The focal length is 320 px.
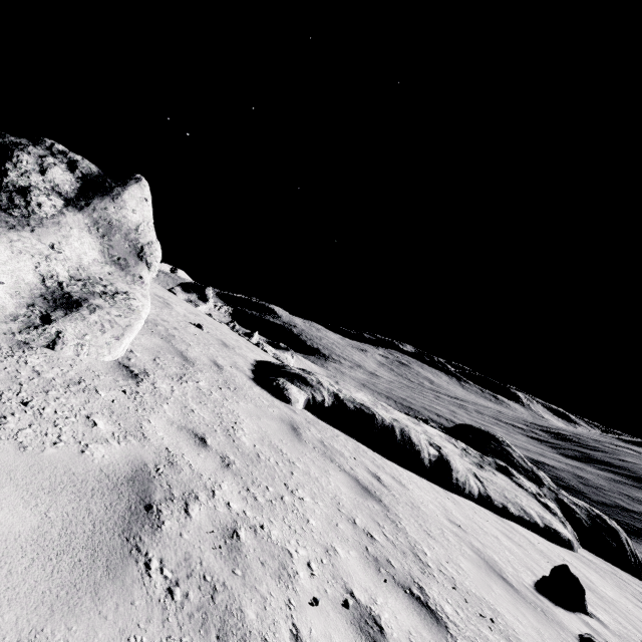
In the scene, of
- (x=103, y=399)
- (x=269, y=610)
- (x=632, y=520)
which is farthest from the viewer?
(x=632, y=520)

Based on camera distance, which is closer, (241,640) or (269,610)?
(241,640)

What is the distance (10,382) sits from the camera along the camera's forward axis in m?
2.60

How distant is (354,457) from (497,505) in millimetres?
7703

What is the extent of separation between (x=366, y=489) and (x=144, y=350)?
4362 mm

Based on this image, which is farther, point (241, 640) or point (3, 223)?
point (3, 223)

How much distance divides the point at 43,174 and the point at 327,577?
629cm

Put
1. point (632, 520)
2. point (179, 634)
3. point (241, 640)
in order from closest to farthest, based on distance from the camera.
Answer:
point (179, 634)
point (241, 640)
point (632, 520)

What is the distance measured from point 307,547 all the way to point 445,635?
150 centimetres

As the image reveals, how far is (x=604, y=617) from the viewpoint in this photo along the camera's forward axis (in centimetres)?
646

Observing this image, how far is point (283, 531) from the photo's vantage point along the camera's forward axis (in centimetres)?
295

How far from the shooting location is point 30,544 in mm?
1599

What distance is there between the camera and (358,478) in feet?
18.6

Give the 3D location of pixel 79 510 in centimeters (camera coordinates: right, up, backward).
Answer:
(-145, -114, -193)

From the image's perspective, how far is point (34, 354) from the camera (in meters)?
3.20

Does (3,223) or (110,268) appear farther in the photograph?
(110,268)

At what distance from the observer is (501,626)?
3709 millimetres

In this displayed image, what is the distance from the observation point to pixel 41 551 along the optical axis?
1600 millimetres

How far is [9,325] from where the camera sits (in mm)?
3299

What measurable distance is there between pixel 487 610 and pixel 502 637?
0.38 meters

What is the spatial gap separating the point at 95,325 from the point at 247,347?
10793 mm

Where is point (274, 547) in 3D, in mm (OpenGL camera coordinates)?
(-388, -1883, -2672)

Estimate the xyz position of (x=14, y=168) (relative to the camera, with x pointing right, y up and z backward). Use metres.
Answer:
(-4.24, 2.11, -4.44)
